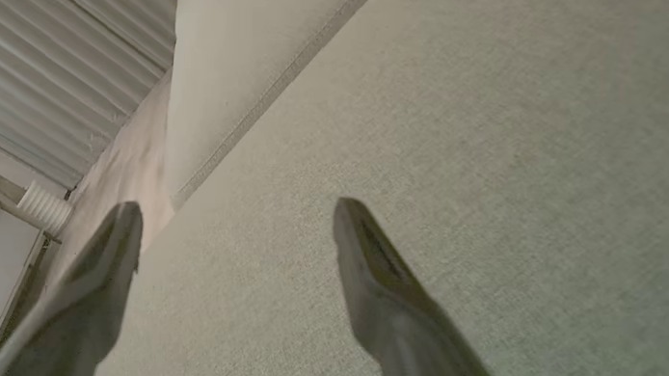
Depth order question: does pixel <2, 27> come after pixel <295, 133> going away from the camera? Yes.
So which is further, pixel <660, 348> or pixel <147, 130>? I think pixel <147, 130>.
the camera and pixel <532, 67> more than 500 millimeters apart? No.
